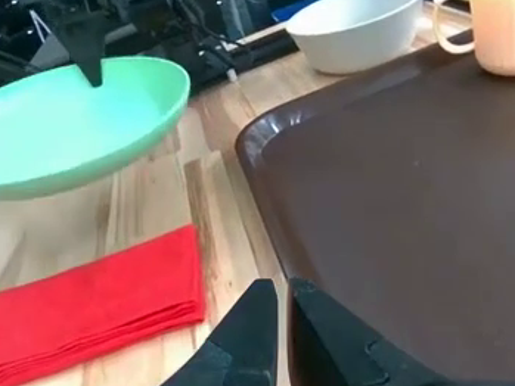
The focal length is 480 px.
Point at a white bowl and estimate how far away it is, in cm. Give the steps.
Position in the image: (351, 30)
Edges: (299, 46), (421, 9)
Span in the image = √((421 − 299)² + (46 − 9)²) = 127 px
Actual span ≈ 14.0 cm
Depth = focal length × actual span ÷ span in the image = 480 × 14.0 ÷ 127 = 52.9 cm
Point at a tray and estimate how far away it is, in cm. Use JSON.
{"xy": [474, 193], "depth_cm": 34.0}
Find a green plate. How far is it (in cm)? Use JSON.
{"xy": [47, 133], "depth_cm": 48.1}
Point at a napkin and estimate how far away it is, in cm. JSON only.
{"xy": [31, 330], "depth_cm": 37.8}
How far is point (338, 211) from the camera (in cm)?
37.7
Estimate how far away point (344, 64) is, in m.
0.567
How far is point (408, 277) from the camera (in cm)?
30.0
